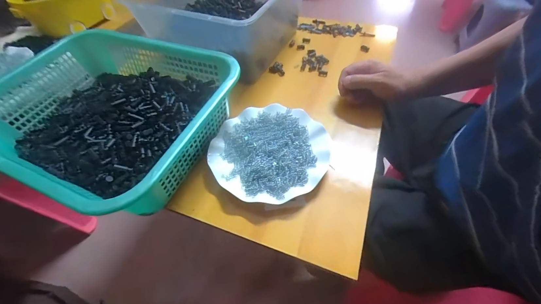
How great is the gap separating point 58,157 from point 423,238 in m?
0.564

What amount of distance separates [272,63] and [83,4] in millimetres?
567

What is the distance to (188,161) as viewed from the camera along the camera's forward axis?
361 mm

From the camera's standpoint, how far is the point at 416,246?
1.131ft

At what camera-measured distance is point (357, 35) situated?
1.941ft

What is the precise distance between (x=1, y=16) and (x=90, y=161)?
2.380ft

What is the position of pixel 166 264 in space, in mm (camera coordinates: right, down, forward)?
(-361, 390, 841)

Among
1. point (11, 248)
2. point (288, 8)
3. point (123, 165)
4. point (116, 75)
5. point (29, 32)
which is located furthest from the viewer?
point (11, 248)

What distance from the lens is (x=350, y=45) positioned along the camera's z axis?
578mm

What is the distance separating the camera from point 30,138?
0.434m

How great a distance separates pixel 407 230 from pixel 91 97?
606mm

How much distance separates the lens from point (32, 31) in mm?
718

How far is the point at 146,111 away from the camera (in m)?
0.409

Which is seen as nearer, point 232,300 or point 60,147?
point 60,147

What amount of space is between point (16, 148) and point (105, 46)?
24.5 centimetres

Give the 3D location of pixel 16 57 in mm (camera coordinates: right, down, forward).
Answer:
(-616, -230, 589)

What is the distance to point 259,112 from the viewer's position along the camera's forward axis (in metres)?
0.426

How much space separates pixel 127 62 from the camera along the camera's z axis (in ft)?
1.674

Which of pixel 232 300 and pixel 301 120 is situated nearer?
pixel 301 120

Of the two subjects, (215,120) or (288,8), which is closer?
(215,120)

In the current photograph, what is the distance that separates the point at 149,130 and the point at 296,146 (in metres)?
0.230

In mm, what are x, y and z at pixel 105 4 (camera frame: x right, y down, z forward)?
(-468, -417, 687)

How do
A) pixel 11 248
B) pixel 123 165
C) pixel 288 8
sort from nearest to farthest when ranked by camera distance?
pixel 123 165 → pixel 288 8 → pixel 11 248
